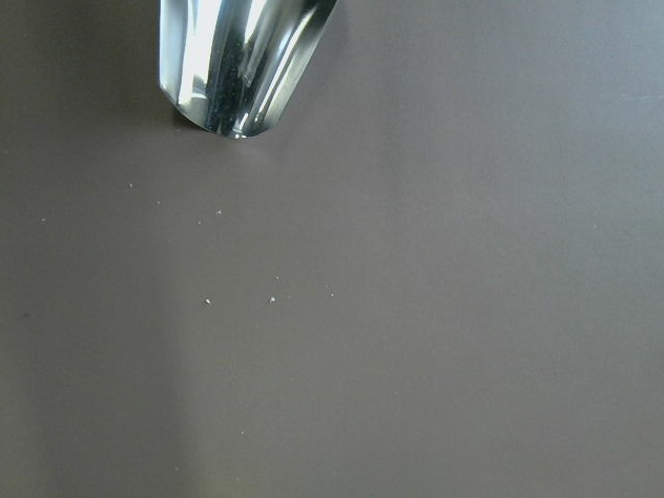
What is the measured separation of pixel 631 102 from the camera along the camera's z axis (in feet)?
1.07

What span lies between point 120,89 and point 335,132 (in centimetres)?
13.0

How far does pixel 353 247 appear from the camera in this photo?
31.1 centimetres

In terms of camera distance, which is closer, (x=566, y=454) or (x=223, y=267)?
(x=223, y=267)

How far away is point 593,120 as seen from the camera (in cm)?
32.3

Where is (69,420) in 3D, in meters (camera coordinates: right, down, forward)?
(-0.161, 0.106, 0.299)

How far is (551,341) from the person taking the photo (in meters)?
0.33

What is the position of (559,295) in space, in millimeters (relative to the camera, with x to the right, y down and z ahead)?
(155, 32, 330)

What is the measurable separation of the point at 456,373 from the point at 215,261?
17.5cm

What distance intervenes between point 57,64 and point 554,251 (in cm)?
33.1

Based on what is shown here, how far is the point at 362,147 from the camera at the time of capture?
30.7 centimetres

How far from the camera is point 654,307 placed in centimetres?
33.9

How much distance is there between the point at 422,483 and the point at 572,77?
29.0 cm

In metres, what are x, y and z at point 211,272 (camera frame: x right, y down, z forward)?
(-0.075, 0.015, 0.302)

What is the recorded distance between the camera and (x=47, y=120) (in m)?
0.28

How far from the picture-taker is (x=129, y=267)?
0.971 feet

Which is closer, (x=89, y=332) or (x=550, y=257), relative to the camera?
(x=89, y=332)

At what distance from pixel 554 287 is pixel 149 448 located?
28.4 cm

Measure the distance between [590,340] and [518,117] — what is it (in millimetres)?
162

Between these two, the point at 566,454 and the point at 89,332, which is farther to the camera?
the point at 566,454

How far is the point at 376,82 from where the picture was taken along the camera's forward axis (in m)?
0.30
